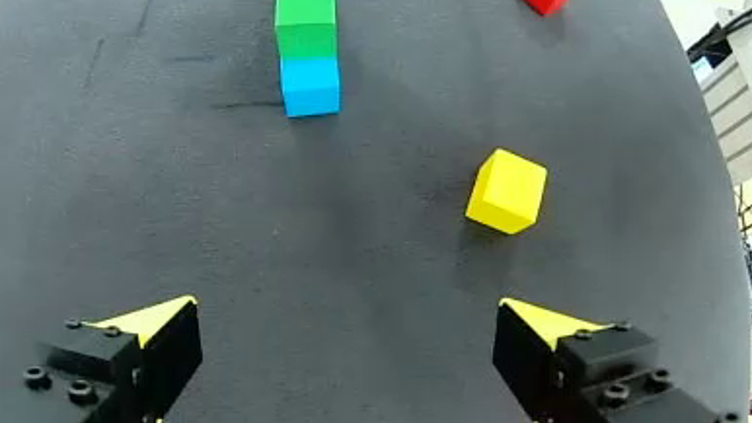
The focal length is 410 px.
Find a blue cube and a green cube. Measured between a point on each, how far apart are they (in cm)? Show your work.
Blue cube: pixel (308, 78), depth: about 21.2 cm
Green cube: pixel (308, 0), depth: about 19.7 cm
Difference across the image: about 3.8 cm
Depth difference = 21.2 - 19.7 = 1.5 cm
Distance = sqrt(difference across the image^2 + depth difference^2) = sqrt(3.8^2 + 1.5^2) = 4.1 cm
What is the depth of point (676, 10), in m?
1.331
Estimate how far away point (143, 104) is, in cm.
23.8
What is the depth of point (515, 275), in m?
0.202
